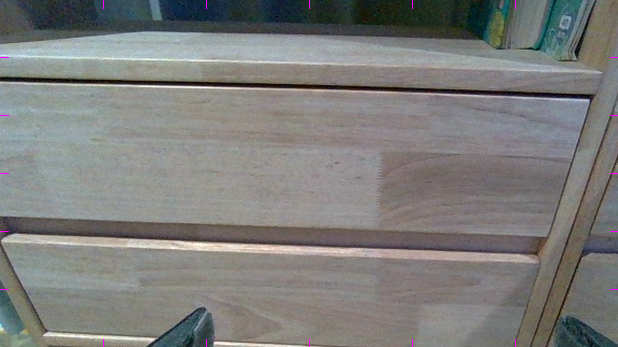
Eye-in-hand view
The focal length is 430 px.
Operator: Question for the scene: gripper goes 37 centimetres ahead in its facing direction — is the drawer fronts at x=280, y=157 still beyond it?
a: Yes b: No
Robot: b: No
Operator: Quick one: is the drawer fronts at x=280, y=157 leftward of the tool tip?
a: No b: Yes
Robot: b: Yes
